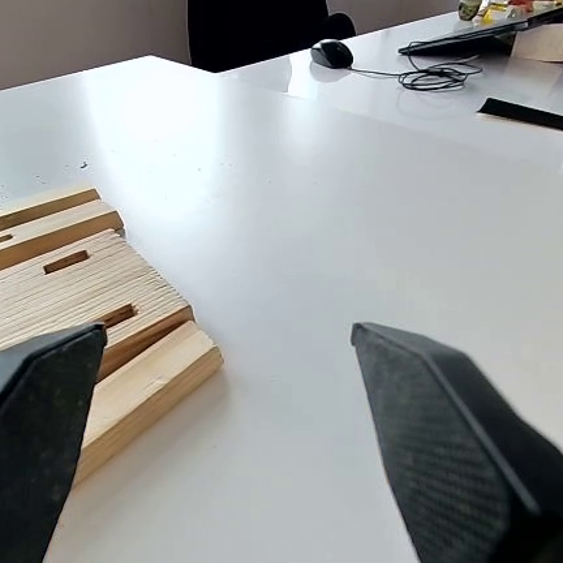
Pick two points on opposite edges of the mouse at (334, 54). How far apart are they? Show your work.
True size ~ 8.3 cm
Edges: (310, 54), (352, 54)
Size in pixels = 352 - 310 = 42 px
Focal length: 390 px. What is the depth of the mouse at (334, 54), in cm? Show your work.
Distance from the camera = focal length * true size / size in pixels = 390 * 8.3 / 42 = 77.1 cm
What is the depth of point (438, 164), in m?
0.449
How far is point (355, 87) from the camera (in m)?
0.667
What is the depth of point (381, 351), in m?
0.088
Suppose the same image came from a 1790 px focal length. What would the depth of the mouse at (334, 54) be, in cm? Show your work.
Distance from the camera = focal length * true size / size in pixels = 1790 * 8.3 / 42 = 353.7 cm
